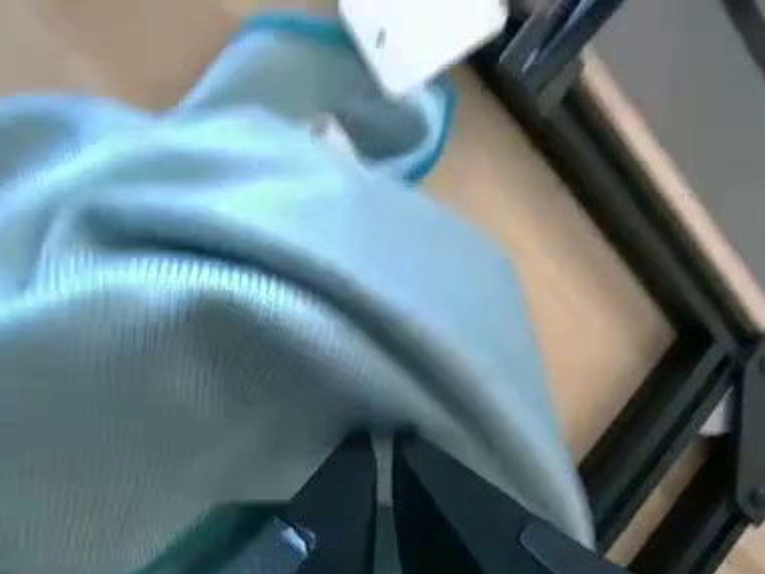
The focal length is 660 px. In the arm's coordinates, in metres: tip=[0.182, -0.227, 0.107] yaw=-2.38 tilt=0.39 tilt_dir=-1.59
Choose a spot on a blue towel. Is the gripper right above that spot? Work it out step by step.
Blue towel: pixel (300, 343)
Where the gripper would land: (266, 388)
Gap right in the image ≈ -0.017 m, ignoring height (the point only appears right of the landing spot because of the viewpoint)
Gap up in the image ≈ 0.022 m
Image right, in the arm's axes = (cos(yaw), sin(yaw)) = (cos(-2.38), sin(-2.38)) = (-0.724, -0.690)
Image up, in the arm's axes = (-sin(yaw), cos(yaw)) = (0.690, -0.724)
Move = gap right × image right + gap up × image up = -0.017 × (-0.724, -0.690) + 0.022 × (0.690, -0.724) = (0.027, -0.004) m
New position = tip + move = (0.182, -0.227) + (0.027, -0.004) = (0.209, -0.231) m
Length of the move = √(0.027² + (-0.004)²) = 0.027 m
Lined up (within 0.02 m)? 0.027 ≥ 0.02, so no
